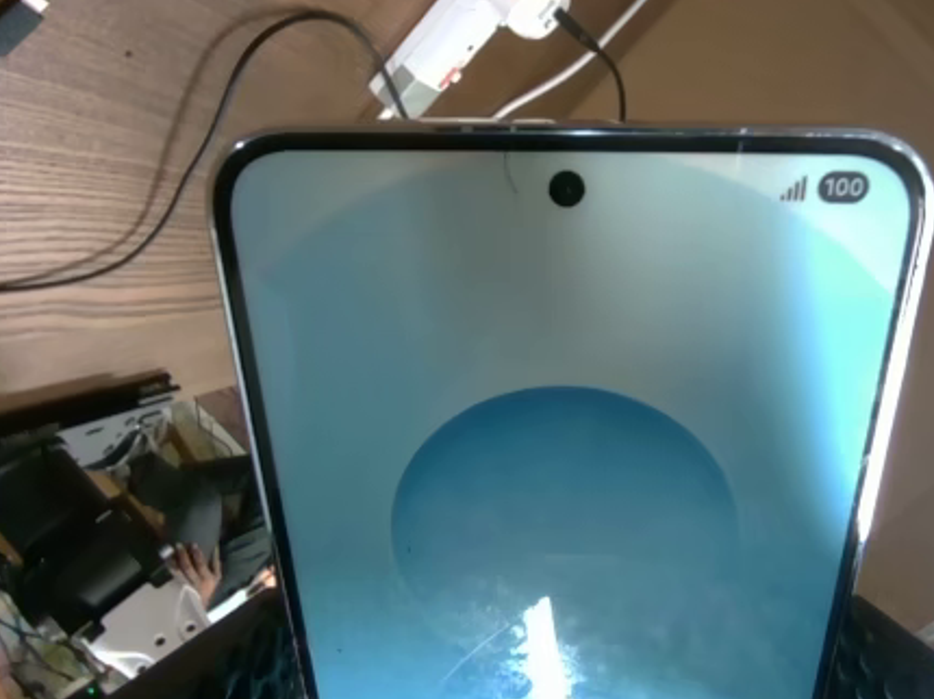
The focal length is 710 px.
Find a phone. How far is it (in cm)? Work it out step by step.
Position in the image: (570, 322)
Edge pixels: (255, 446), (885, 446)
Span in the image = 885 − 255 = 630 px
Actual span ≈ 7.3 cm
Depth = focal length × actual span ÷ span in the image = 710 × 7.3 ÷ 630 = 8.2 cm
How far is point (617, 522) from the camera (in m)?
0.085
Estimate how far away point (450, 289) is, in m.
0.074
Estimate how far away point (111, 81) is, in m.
0.332
